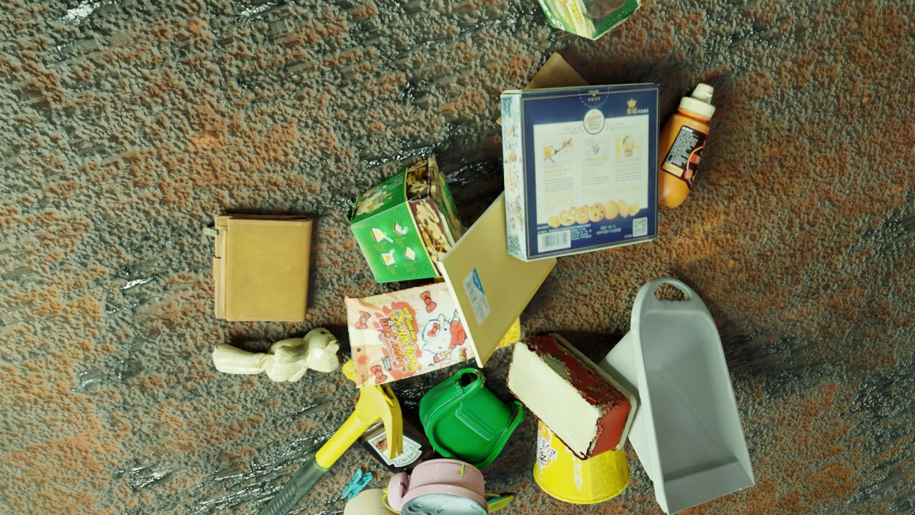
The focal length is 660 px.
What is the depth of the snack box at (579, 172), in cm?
73.8
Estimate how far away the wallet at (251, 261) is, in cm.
75.4
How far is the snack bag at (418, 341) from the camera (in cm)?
80.3
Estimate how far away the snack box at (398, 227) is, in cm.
73.9
